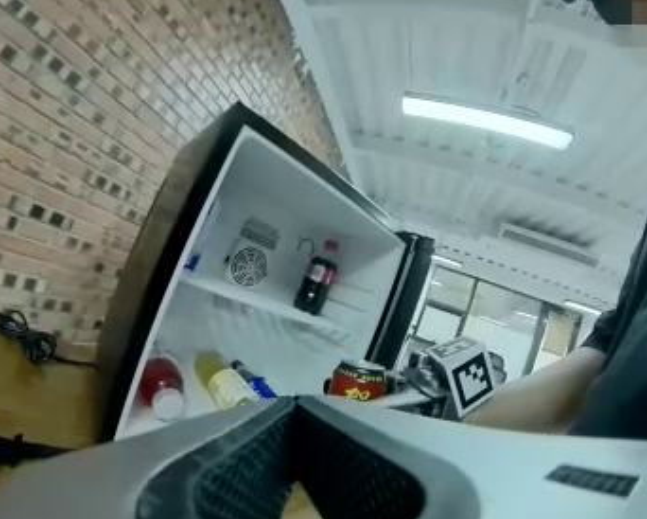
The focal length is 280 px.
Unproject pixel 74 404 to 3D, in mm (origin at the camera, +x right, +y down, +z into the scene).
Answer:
(-381, 234, 321)

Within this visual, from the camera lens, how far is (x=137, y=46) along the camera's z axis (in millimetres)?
722

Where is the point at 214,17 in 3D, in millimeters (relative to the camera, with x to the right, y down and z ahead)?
(-447, -1064, 959)

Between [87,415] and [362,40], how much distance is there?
2504 millimetres

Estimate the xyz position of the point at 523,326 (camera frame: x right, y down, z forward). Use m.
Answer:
(3.192, 1.068, 4.113)

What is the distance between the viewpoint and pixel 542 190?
2523 millimetres

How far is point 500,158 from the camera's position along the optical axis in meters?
2.59

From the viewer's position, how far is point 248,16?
44.16 inches

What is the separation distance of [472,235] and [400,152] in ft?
5.80

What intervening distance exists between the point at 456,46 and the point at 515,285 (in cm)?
375.2

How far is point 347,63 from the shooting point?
2.10 m

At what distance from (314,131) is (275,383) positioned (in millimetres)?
2094

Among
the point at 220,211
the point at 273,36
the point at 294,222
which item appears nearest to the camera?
the point at 220,211

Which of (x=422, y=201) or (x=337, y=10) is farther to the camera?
(x=422, y=201)

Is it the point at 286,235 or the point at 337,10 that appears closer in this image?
the point at 286,235

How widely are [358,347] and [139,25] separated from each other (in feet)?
3.98

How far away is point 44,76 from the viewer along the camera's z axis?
0.50m

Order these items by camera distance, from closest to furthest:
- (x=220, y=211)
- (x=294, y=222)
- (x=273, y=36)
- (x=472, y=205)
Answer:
(x=220, y=211), (x=294, y=222), (x=273, y=36), (x=472, y=205)

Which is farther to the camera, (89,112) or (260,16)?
(260,16)

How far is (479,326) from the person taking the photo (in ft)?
14.29

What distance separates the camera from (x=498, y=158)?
2600mm

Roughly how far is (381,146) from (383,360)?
3012 mm

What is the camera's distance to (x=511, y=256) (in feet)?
12.95
